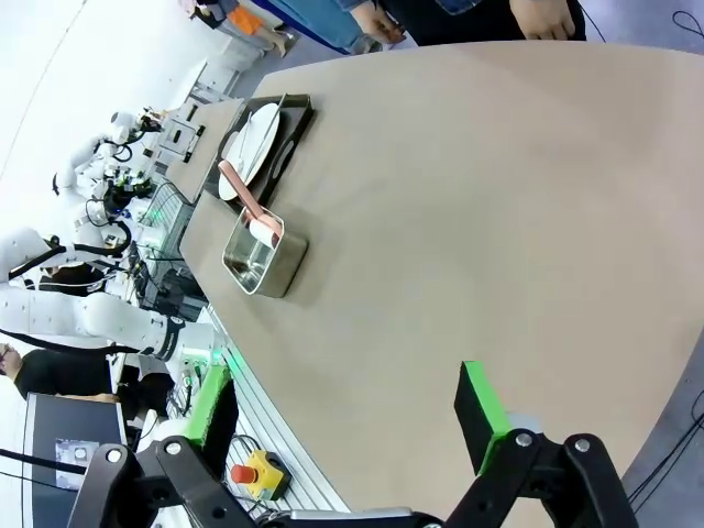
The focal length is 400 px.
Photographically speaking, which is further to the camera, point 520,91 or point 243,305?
point 243,305

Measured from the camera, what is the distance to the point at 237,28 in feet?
13.916

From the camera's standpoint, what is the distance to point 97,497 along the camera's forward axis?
0.069 metres

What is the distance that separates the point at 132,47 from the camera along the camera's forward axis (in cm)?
405.5

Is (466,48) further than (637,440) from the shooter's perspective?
Yes

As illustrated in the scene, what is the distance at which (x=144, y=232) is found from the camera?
6.293 ft

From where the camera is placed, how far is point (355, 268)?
52.5 centimetres

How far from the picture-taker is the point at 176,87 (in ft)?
15.178

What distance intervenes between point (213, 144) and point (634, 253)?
7.020ft

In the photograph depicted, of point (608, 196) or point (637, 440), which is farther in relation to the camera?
point (608, 196)

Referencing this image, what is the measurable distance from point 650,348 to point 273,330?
51.7 centimetres

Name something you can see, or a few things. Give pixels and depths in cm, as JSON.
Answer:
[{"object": "tray", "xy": [288, 142], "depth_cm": 76.6}]

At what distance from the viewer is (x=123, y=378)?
6.570ft

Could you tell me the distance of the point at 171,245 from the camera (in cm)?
199.3

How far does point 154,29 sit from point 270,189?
16.898 ft

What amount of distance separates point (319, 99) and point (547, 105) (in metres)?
0.515

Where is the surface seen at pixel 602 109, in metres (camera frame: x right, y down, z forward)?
(0.254, -0.166, 0.329)

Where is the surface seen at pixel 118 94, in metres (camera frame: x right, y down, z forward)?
(-3.016, -2.285, 4.162)
